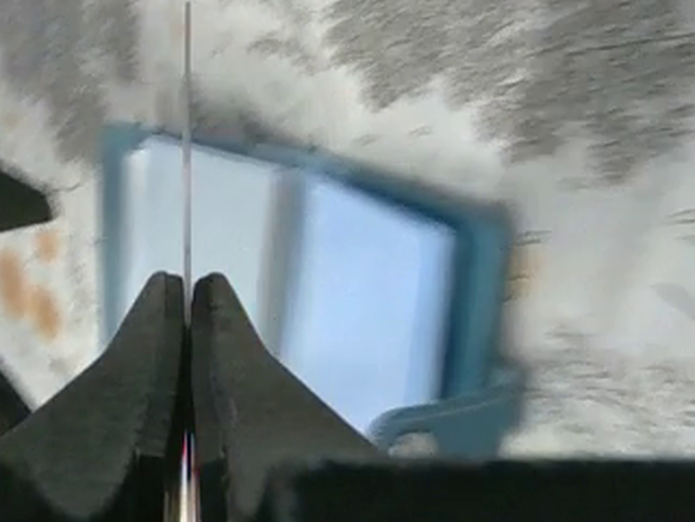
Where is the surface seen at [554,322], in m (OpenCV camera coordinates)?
(0.053, 0.015, 0.259)

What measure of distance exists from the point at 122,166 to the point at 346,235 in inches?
5.26

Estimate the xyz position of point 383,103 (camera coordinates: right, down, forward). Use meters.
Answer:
(0.010, -0.048, 0.286)

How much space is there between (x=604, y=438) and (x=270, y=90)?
150 millimetres

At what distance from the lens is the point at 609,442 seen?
255 millimetres

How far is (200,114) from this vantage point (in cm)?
34.9

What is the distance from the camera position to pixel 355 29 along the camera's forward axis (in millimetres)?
287

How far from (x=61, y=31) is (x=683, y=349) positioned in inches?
11.71

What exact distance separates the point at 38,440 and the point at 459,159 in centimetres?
20.5

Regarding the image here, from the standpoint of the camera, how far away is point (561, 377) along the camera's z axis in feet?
0.86

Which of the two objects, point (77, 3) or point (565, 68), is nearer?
point (565, 68)

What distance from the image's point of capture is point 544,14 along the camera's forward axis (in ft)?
0.80

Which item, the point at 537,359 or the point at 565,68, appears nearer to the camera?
the point at 565,68

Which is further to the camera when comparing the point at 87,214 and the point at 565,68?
the point at 87,214

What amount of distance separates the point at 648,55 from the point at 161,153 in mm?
199

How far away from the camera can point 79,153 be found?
41.8 cm

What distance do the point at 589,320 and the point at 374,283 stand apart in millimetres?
63

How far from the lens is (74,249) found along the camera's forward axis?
0.44 meters

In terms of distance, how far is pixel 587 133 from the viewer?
241mm

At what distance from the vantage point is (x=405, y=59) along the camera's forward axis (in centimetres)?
27.6

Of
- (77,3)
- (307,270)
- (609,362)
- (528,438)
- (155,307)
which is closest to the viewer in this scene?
(155,307)

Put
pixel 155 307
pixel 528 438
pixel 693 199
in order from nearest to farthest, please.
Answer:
1. pixel 155 307
2. pixel 693 199
3. pixel 528 438

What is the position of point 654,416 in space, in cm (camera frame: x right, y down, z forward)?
(7.3, 3.7, 24.6)
